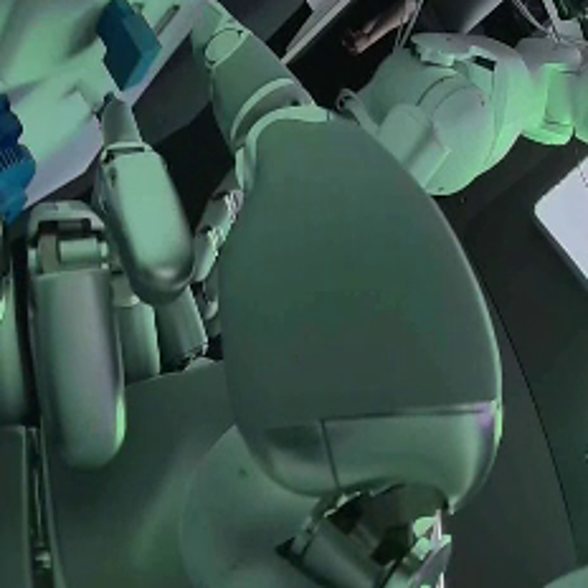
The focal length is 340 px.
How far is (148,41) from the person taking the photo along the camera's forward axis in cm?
10.4

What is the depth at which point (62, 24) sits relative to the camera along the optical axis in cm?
8.4

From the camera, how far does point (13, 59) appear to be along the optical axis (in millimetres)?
77

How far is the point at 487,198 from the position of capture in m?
2.39

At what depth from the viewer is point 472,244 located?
224.2 centimetres

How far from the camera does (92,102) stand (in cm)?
15.0

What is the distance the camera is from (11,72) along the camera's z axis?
80 millimetres

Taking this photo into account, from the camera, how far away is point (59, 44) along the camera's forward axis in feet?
0.30

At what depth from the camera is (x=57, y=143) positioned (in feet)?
0.61
